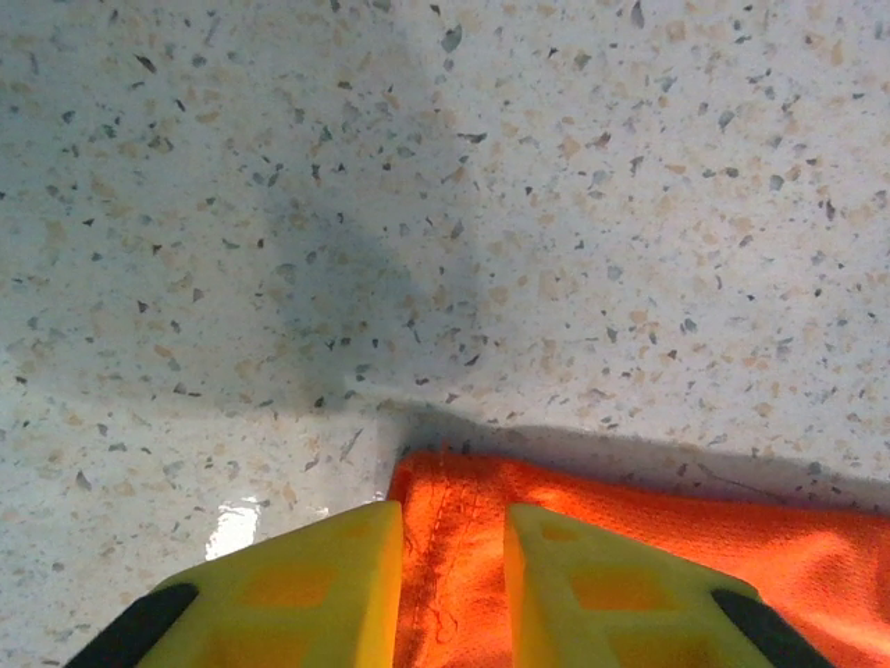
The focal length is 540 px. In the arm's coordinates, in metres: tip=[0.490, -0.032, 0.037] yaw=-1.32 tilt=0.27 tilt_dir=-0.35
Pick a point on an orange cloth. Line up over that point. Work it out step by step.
Orange cloth: at (816, 564)
Spot straight below the gripper: (440, 481)
Gap right in the image ≈ 0.088 m
Gap up in the image ≈ -0.028 m
Image right, in the arm's axes = (cos(yaw), sin(yaw)) = (cos(-1.32), sin(-1.32)) = (0.248, -0.969)
Image up, in the arm's axes = (-sin(yaw), cos(yaw)) = (0.969, 0.248)
Move = gap right * image right + gap up * image up = 0.088 * (0.248, -0.969) + (-0.028) * (0.969, 0.248) = (-0.005, -0.092) m
Goal = tip + move = (0.490, -0.032) + (-0.005, -0.092) = (0.485, -0.124) m
Length of the move = sqrt((-0.005)^2 + (-0.092)^2) = 0.092 m
Lined up to begin with (within 0.02 m)? 0.092 >= 0.02, so no
